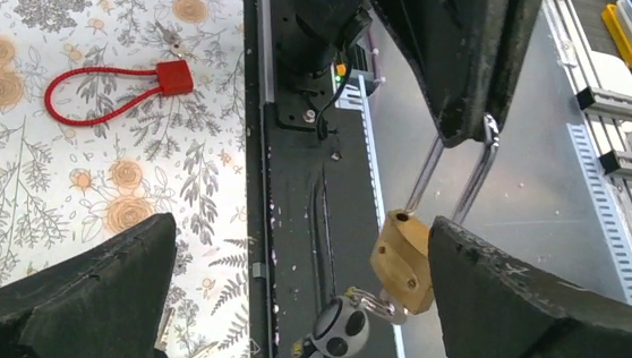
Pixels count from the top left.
Input: Please tell me the depth of the spot at [129, 195] as seen from the camera.
1: 44.2 cm
2: 85.5 cm
3: 22.8 cm
Output: 1
Input: Is the separation between the spot at [575, 34] and the camera under 64 cm?
1: Yes
2: No
Output: 2
Input: Order the spot at [272, 228] and the spot at [484, 205] by distance to the camera: which is closest?
1: the spot at [272, 228]
2: the spot at [484, 205]
Output: 1
Input: What is the depth value of the spot at [471, 219]?
1: 259.4 cm
2: 58.0 cm
3: 122.7 cm
4: 548.4 cm
Output: 2
Input: How far does the camera sit from the spot at [384, 97]?
1: 61.0 cm
2: 102.0 cm
Output: 1
Input: Along the viewing direction, how far away is the spot at [335, 66]?
1: 27.9 cm
2: 60.3 cm
Output: 2
